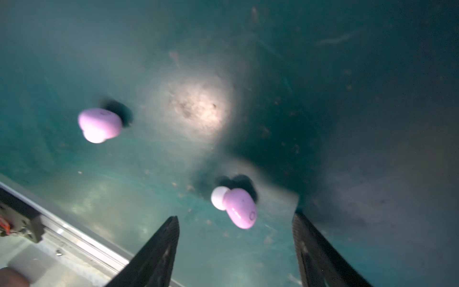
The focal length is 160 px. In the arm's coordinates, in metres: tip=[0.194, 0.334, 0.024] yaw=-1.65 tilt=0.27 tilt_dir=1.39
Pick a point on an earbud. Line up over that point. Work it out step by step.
Earbud: at (233, 200)
Where the gripper would land: (229, 222)
Error right in the picture ≈ 0.003 m
Error up in the picture ≈ 0.016 m
Picture right, in the arm's axes = (cos(yaw), sin(yaw)) = (cos(-1.65), sin(-1.65)) = (-0.079, -0.997)
Picture up, in the arm's axes = (-sin(yaw), cos(yaw)) = (0.997, -0.079)
Move = error right × picture right + error up × picture up = 0.003 × (-0.079, -0.997) + 0.016 × (0.997, -0.079) = (0.016, -0.004) m
Target = tip + move = (0.194, 0.334) + (0.016, -0.004) = (0.210, 0.330) m
Length of the move = √(0.016² + (-0.004)²) = 0.016 m
Lined up before moving (within 0.02 m)? 0.016 < 0.02, so yes
